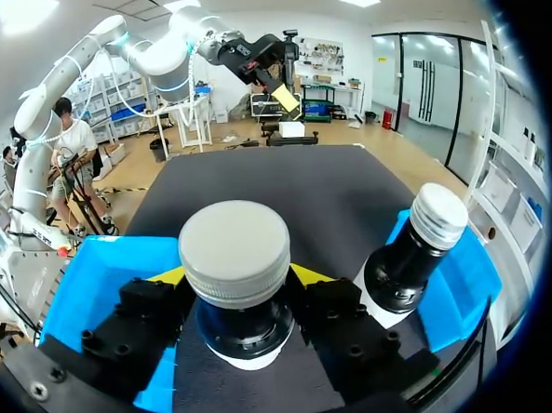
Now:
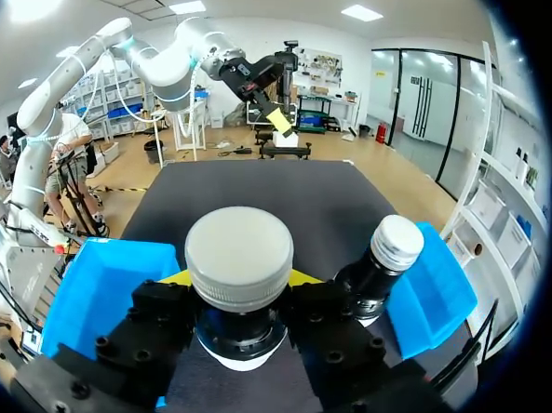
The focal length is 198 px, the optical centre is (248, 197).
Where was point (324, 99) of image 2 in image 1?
[328, 87]
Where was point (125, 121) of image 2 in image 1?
[129, 122]
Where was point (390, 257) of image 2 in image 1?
[436, 232]
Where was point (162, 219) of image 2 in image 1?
[166, 213]
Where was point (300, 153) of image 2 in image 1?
[307, 143]
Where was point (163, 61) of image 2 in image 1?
[158, 50]
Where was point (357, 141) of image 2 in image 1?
[364, 128]
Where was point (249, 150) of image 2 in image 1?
[255, 142]
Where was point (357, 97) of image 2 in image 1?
[361, 83]
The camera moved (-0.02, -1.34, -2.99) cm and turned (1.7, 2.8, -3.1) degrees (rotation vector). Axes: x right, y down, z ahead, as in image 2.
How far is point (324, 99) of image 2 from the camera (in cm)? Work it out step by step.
In image 1: (328, 87)
Lens distortion: too large to triangulate
Depth ≈ 352.2 cm
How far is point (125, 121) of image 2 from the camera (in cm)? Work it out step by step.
In image 1: (129, 122)
Lens distortion: too large to triangulate
Depth ≈ 339.2 cm
